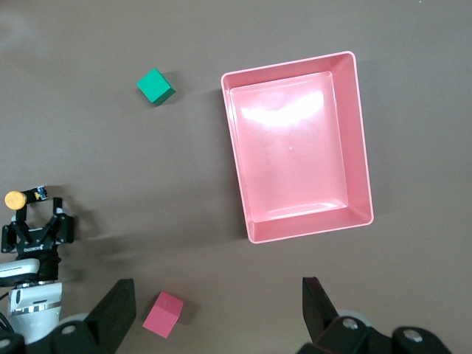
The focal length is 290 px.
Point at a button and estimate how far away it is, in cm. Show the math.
Pixel: (13, 198)
Endpoints: (4, 200), (26, 200)
Size in pixels = 26 − 4 = 22 px
Physical size ≈ 4.1 cm
Depth = focal length × physical size / size in pixels = 290 × 4.1 / 22 = 54.0 cm
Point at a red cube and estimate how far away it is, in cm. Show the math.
Pixel: (163, 313)
Endpoints: (151, 307), (176, 321)
Size in pixels = √((176 − 151)² + (321 − 307)²) = 29 px
Physical size ≈ 6.3 cm
Depth = focal length × physical size / size in pixels = 290 × 6.3 / 29 = 63.0 cm
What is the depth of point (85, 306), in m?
0.682
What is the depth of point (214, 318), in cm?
68.1
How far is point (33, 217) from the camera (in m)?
0.651
